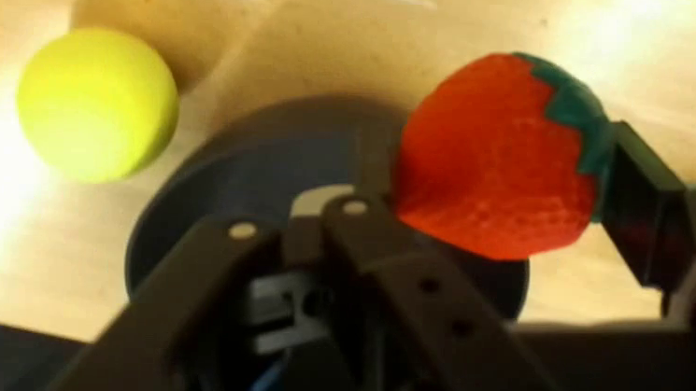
How wide is the yellow-green fruit at (95,87) where the fingers would close on it? Report lengths in centimeters. Roughly is fine. Digits only. 6
In the actual world, the yellow-green fruit at (95,87) is how far from the red strawberry at (506,138)? Report lengths in centimeters. Roughly is fine. Digits only. 17
Estimate how far from the lens the yellow-green fruit at (95,87) is. Report lengths in centimeters. Roughly is fine. Digits only. 24
Depth to the red strawberry at (506,138), please. Report lengths in centimeters. Roughly is fine. Digits only. 14
